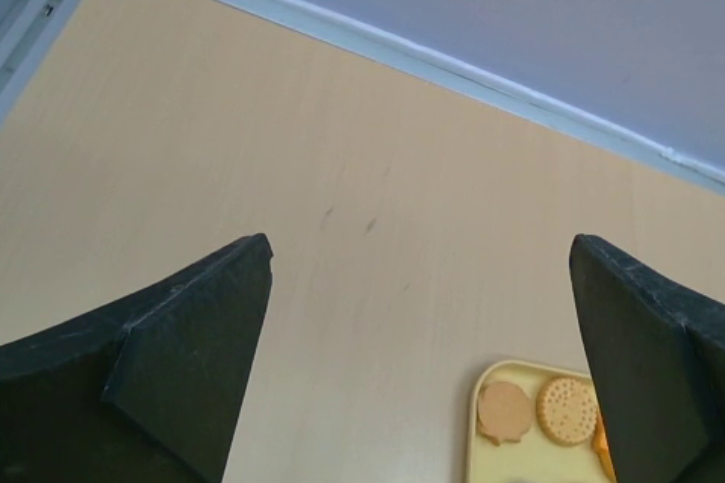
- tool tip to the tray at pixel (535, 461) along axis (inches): 1.0
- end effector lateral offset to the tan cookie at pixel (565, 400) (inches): 3.8 to the right
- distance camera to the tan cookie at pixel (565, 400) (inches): 17.2
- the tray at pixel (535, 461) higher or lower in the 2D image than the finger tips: lower
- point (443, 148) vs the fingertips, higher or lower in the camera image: higher
